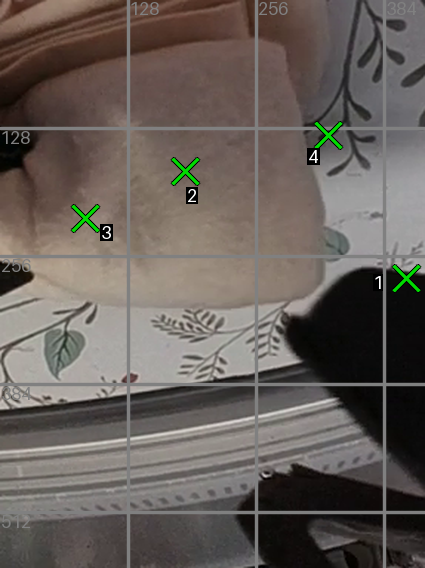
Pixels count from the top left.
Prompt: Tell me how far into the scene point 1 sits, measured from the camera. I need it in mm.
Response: 63 millimetres

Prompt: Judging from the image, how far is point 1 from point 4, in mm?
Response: 72 millimetres

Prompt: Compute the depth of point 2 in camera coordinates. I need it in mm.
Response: 76 millimetres

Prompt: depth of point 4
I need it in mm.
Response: 124 millimetres

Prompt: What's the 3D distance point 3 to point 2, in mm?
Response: 17 millimetres

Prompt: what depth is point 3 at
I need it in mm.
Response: 76 millimetres

